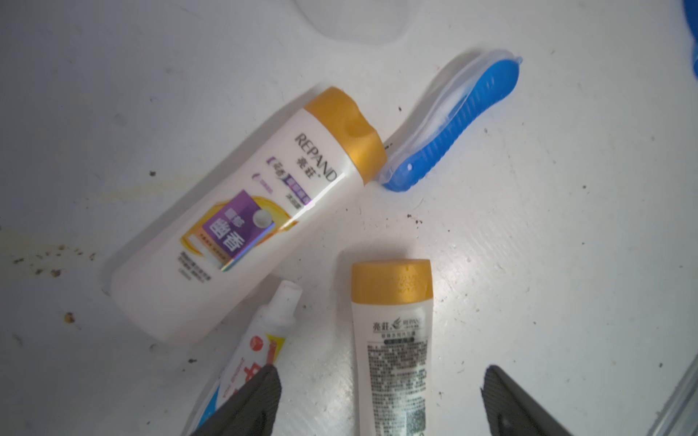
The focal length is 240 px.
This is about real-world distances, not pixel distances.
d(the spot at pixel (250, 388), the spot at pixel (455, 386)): 124 millimetres.
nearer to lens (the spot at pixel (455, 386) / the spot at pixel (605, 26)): The spot at pixel (455, 386).
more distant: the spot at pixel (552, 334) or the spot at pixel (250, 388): The spot at pixel (552, 334).
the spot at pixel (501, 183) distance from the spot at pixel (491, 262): 48 millimetres.
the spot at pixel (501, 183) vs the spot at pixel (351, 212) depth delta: 24 millimetres.
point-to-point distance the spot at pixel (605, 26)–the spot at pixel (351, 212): 226 millimetres.
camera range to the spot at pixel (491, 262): 157 millimetres.
